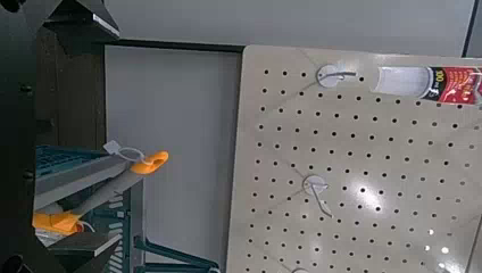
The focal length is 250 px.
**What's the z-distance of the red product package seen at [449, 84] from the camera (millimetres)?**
266 mm

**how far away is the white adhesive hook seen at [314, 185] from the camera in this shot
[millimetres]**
401 mm

